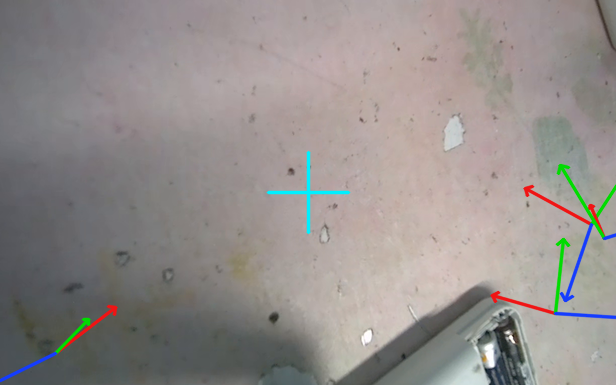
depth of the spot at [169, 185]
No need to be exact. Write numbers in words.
nine centimetres
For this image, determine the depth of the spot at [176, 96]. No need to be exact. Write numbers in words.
nine centimetres
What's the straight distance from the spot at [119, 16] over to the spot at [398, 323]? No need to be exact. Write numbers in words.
eleven centimetres
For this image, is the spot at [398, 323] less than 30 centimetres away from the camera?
yes
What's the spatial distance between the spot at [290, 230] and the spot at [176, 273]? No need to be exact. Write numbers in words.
three centimetres
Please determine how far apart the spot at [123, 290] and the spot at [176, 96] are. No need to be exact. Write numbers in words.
five centimetres
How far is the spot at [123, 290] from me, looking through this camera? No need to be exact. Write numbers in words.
nine centimetres
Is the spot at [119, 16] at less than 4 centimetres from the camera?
no
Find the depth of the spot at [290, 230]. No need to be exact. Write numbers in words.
ten centimetres
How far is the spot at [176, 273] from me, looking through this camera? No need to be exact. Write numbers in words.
nine centimetres
